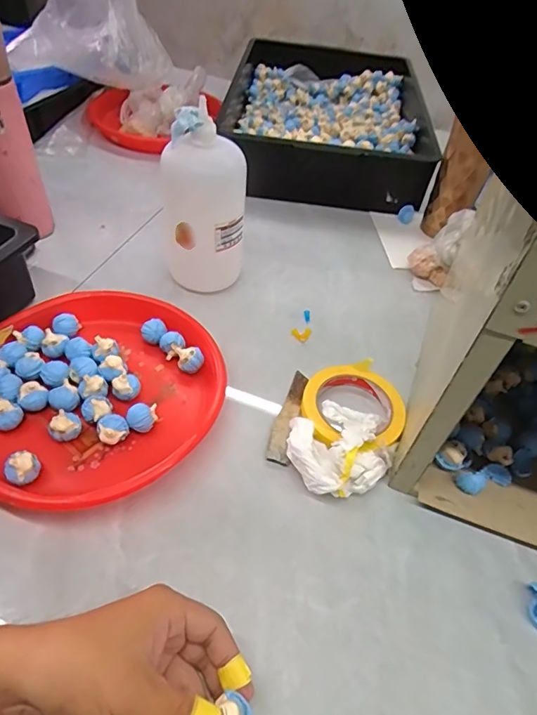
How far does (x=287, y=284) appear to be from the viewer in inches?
25.02

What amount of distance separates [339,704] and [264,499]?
158mm

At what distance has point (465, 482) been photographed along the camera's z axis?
1.407 feet

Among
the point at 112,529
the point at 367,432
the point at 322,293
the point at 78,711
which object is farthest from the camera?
the point at 322,293

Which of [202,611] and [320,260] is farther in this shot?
[320,260]

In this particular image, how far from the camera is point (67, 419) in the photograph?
0.43m

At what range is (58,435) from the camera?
16.89 inches

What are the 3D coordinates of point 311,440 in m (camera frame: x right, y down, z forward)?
(0.040, 0.077, 0.439)

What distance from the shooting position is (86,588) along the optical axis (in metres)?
0.37

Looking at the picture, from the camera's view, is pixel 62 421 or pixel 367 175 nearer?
pixel 62 421

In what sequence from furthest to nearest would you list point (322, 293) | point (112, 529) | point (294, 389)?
point (322, 293)
point (294, 389)
point (112, 529)

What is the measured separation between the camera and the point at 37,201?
62.1 cm

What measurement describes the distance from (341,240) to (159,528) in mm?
493

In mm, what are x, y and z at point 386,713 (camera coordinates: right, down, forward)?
(82, 248, 329)

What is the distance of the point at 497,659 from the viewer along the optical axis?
35.6 centimetres

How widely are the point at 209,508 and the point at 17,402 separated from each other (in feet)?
0.69

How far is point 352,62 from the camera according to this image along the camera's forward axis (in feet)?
3.27

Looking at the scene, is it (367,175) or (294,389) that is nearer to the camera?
(294,389)

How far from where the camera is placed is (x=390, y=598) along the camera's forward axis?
37.8cm

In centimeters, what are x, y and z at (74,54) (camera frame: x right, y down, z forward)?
(-33.0, -51.5, 80.3)

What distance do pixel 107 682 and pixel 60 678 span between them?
26 mm

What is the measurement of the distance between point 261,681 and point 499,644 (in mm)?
184

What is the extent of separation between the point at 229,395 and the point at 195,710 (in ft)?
0.87
